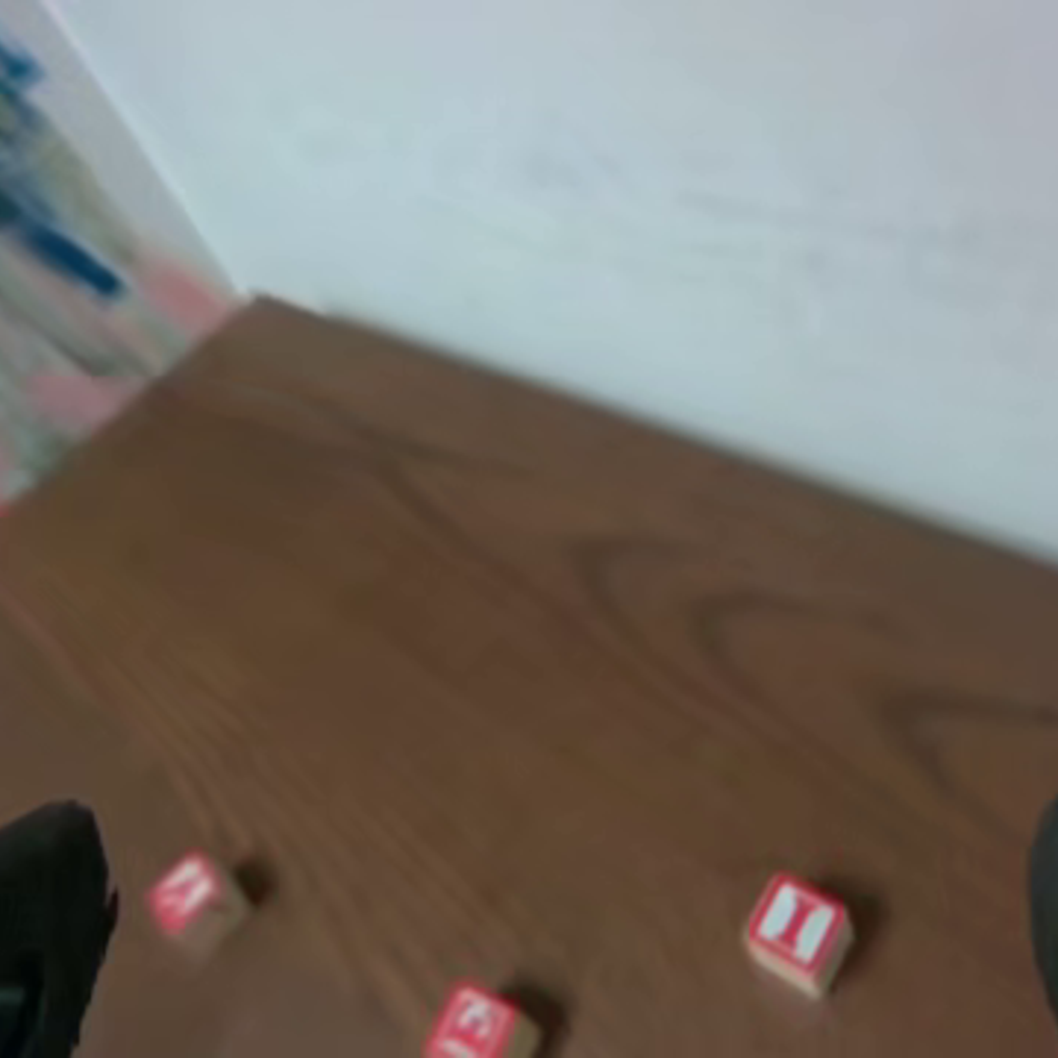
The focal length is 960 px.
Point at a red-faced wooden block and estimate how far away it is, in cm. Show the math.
Location: (198, 906)
Endpoints: (166, 873), (227, 933)
Size in the image = sqrt((227 - 166)^2 + (933 - 873)^2) = 86 px
Physical size: about 4.2 cm
Distance from the camera = focal length * physical size / size in the image = 960 * 4.2 / 86 = 46.9 cm
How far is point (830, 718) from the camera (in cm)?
44.1
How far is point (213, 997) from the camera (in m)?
0.454
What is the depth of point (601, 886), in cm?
42.5
